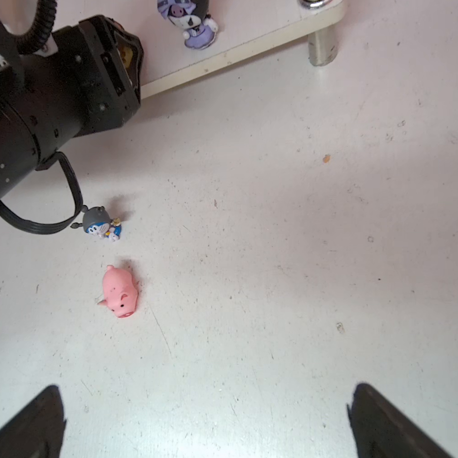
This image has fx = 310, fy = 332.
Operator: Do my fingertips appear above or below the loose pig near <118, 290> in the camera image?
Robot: below
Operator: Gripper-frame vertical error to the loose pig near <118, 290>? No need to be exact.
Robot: 10 cm down
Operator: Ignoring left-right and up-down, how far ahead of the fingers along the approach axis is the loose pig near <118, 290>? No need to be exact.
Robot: roughly 18 cm
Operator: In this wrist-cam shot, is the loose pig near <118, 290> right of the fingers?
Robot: no
